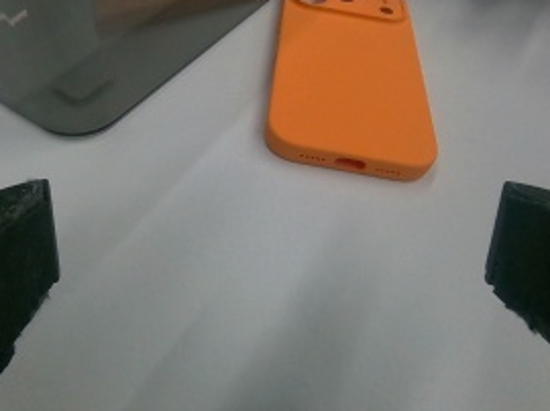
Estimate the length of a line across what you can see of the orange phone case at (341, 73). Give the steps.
True span ≈ 7.4 cm
Edge pixels: (276, 65), (424, 85)
Apparent span = √((424 - 276)² + (85 - 65)²) = 149 px
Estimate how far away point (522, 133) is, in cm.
22.1
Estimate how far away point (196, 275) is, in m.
0.155
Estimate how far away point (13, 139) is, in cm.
18.6
